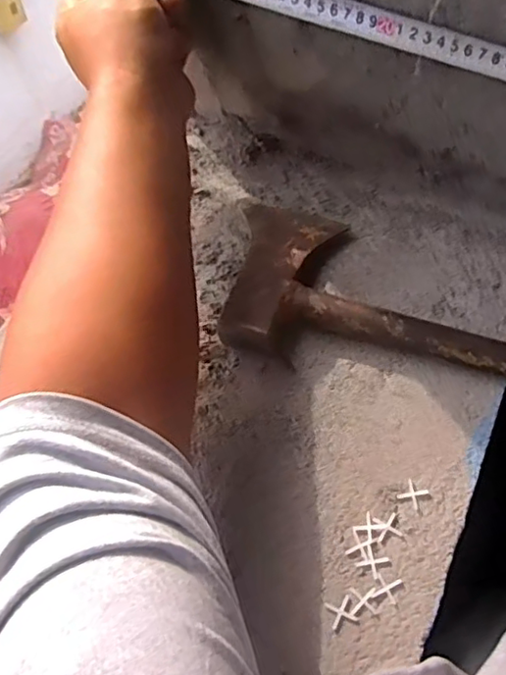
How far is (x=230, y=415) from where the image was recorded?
0.446m

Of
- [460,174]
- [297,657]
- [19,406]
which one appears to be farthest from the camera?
[460,174]

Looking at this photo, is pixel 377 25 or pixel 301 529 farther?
pixel 377 25

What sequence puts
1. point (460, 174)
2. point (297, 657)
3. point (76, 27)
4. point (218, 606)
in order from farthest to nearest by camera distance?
point (460, 174)
point (76, 27)
point (297, 657)
point (218, 606)

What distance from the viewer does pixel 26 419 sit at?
30.1 cm

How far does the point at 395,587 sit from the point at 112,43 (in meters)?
0.394

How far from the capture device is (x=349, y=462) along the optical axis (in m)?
0.419

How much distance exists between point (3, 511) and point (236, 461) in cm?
17.4

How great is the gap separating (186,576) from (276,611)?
0.469 feet

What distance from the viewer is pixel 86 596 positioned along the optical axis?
235mm

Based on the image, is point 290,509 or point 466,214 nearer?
point 290,509

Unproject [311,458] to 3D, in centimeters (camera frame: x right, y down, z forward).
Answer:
(4.2, 8.5, 42.3)

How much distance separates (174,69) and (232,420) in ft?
0.814

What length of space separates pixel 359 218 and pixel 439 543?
283 mm

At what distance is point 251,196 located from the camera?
1.818 ft

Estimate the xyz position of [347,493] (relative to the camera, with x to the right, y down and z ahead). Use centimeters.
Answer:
(6.5, 10.6, 40.6)

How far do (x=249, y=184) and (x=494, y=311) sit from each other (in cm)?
24.0

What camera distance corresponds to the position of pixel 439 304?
0.484m

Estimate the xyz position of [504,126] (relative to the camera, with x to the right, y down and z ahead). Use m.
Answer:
(0.192, -0.160, 0.462)

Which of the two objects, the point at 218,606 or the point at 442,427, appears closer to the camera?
the point at 218,606

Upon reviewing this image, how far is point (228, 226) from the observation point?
1.769 feet

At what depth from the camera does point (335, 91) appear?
1.699 feet

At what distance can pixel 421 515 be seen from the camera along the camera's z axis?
1.292ft
